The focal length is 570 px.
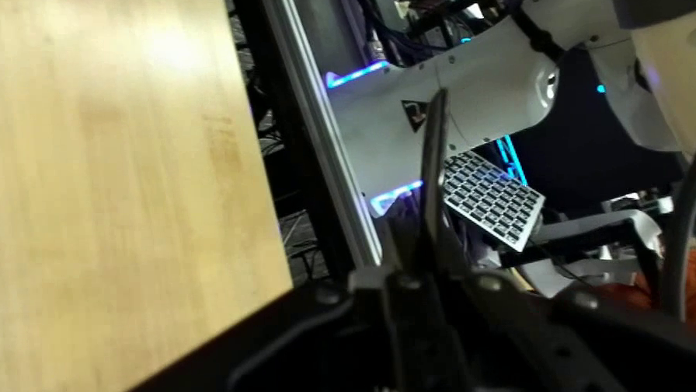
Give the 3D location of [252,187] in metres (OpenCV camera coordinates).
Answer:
(-0.053, -0.005, 0.312)

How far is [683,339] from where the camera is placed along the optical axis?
0.111 meters

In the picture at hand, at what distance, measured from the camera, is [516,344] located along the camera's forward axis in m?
0.101

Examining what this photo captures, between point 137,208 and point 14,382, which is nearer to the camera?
point 14,382

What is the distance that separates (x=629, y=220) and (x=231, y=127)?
2.777 feet

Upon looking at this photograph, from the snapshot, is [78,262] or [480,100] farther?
[480,100]

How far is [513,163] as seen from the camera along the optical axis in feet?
3.806

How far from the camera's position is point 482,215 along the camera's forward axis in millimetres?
909

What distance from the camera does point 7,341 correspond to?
169 millimetres

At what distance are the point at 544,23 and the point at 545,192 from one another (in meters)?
0.691

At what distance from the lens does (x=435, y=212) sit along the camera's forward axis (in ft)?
0.515

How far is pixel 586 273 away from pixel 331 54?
664mm

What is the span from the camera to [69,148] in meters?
0.212

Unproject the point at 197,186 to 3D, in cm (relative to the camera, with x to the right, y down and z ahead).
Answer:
(-7.3, -0.5, 27.1)

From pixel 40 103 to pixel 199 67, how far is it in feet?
0.362

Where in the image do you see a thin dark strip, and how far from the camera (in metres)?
(435,164), 0.159 metres

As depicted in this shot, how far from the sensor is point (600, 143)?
111.2 centimetres

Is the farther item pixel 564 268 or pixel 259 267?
pixel 564 268
